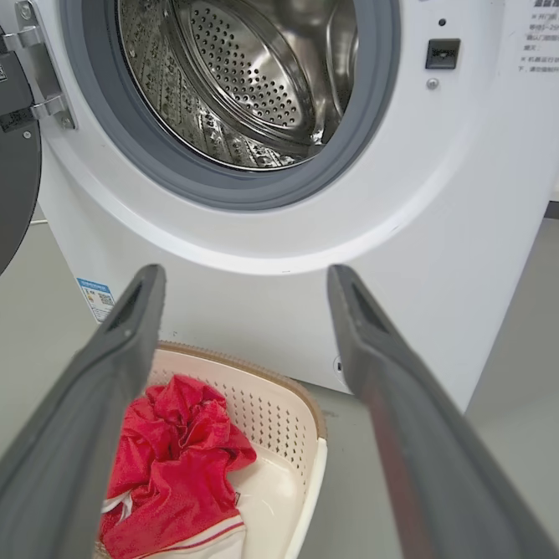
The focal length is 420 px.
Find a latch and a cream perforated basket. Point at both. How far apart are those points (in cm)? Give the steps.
Latch: pixel (23, 43), depth ≈ 43.9 cm
Cream perforated basket: pixel (272, 407), depth ≈ 52.0 cm
Gap across the image ≈ 49.8 cm
Depth gap = 52.0 - 43.9 = 8.1 cm
Total distance = √(gap across the image² + depth gap²) = √(49.8² + 8.1²) = 50.5 cm
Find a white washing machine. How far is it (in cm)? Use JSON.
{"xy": [272, 116], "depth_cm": 79.8}
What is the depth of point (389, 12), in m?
0.311
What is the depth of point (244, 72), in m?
0.767
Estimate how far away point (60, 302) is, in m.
0.891
